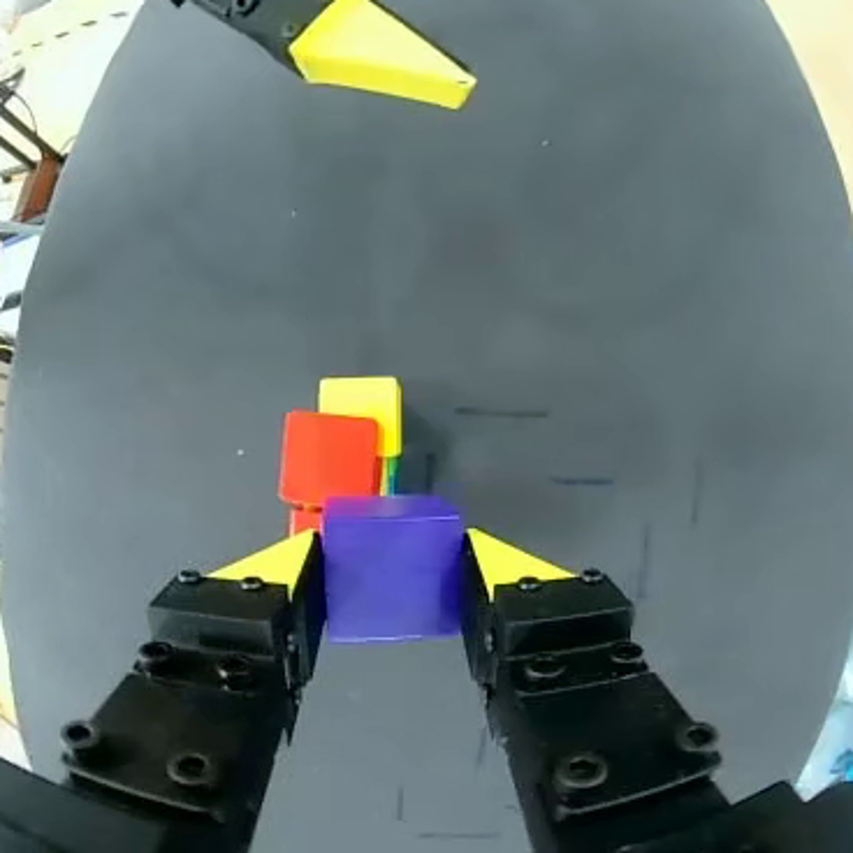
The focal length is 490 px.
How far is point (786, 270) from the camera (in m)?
0.268
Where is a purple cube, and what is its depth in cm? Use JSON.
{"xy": [390, 548], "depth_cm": 9.3}
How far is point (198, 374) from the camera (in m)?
0.283
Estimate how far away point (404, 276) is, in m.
0.285
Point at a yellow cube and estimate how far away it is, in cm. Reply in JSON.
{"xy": [365, 397], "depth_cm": 18.5}
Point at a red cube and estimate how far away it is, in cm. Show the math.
Location: (330, 450)
Endpoints: (281, 457), (380, 465)
Apparent span = √((380 - 281)² + (465 - 457)²) = 99 px
Physical span ≈ 3.2 cm
Distance = focal length · physical span / apparent span = 490 · 3.2 / 99 = 15.8 cm
